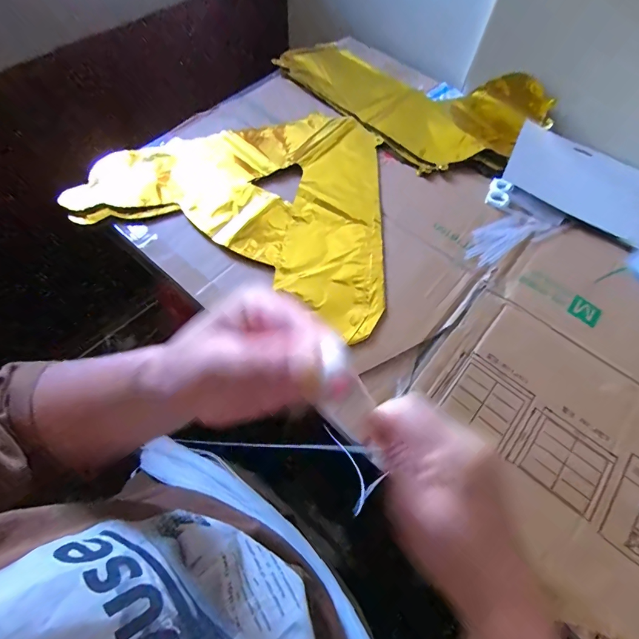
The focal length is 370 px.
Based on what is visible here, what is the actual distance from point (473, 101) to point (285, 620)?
76.1cm

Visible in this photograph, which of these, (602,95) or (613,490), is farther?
(602,95)

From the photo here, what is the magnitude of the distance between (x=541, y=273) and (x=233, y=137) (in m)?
0.446

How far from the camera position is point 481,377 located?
1.283 feet

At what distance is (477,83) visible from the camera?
2.081ft

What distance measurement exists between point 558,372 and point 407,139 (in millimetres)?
396

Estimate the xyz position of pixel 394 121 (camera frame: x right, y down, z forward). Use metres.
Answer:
(0.120, -0.316, 0.586)

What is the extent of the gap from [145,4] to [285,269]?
62.0 cm

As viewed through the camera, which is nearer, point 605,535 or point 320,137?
point 605,535

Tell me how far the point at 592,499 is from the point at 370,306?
0.278 m

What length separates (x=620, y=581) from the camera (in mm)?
315

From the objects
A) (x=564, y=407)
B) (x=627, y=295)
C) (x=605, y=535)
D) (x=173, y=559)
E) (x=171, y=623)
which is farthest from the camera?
(x=627, y=295)

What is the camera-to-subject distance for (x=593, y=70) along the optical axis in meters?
0.573

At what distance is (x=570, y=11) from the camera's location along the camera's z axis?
0.543 meters

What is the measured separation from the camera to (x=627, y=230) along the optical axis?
0.491 metres

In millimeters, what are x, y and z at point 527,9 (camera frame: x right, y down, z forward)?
(314, -469, 556)

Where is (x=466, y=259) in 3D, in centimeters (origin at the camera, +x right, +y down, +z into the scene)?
(18.4, -7.5, 46.0)

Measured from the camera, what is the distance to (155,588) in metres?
0.214

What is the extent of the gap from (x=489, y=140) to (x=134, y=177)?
0.511 m

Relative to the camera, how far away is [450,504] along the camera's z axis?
0.619ft

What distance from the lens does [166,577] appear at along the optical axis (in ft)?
0.739

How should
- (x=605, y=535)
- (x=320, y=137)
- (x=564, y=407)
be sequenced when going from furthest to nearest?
(x=320, y=137) > (x=564, y=407) > (x=605, y=535)

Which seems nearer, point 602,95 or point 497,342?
point 497,342
